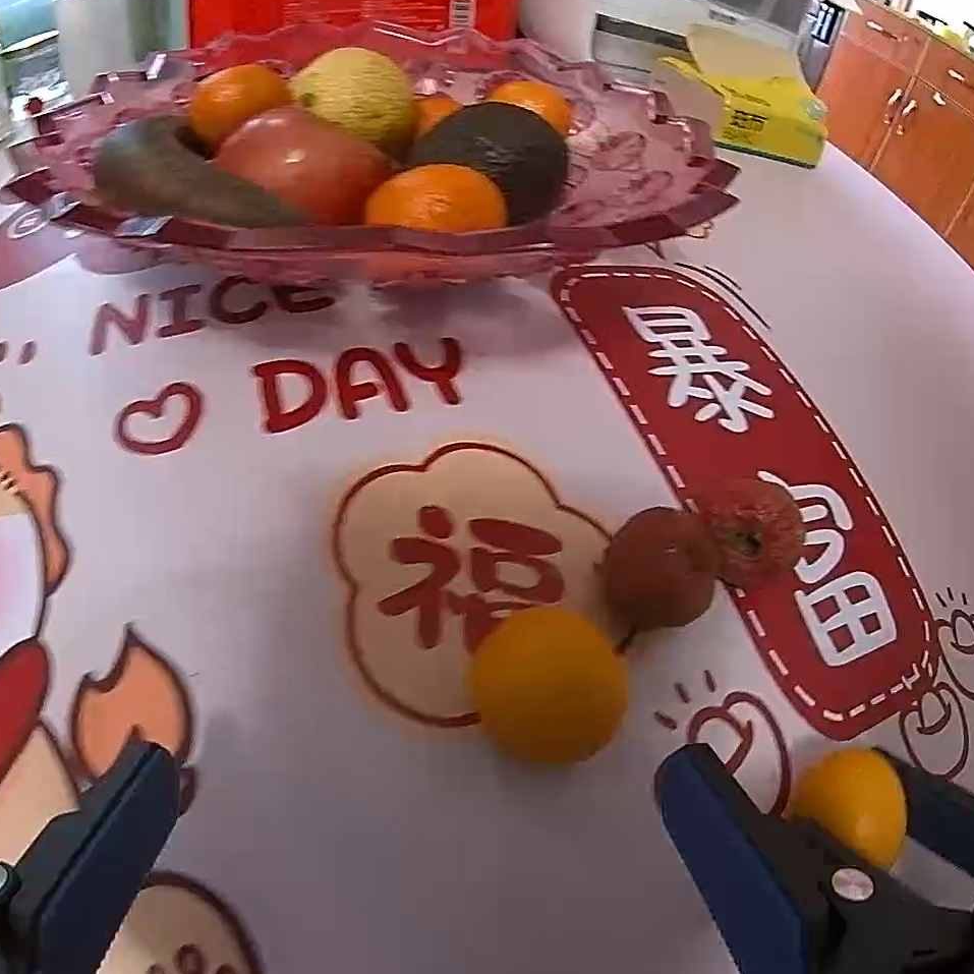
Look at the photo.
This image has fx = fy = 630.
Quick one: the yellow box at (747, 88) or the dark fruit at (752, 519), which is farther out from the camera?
yellow box

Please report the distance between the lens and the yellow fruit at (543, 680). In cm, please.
12.3

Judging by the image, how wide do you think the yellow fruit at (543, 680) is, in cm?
3.3

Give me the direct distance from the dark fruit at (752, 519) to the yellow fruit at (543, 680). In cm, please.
7.8

